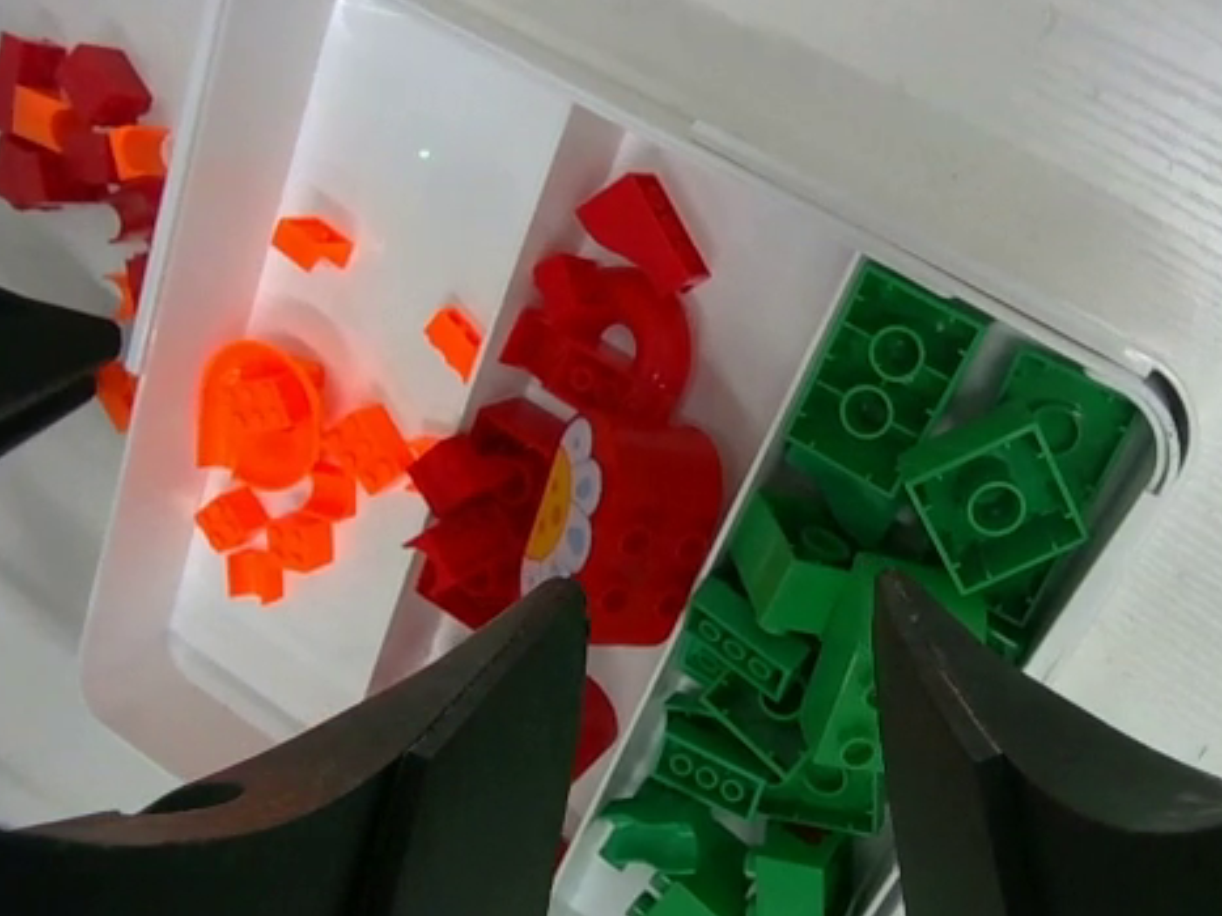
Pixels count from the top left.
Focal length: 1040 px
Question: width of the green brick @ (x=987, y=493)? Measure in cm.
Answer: 3.1 cm.

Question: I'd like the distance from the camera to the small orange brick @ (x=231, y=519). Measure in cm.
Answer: 34.1 cm.

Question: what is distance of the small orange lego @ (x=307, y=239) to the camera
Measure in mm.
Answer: 303 mm.

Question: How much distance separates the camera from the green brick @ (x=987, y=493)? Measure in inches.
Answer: 9.3 in.

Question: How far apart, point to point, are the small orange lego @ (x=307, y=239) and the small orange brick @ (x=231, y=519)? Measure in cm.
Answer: 10.2 cm.

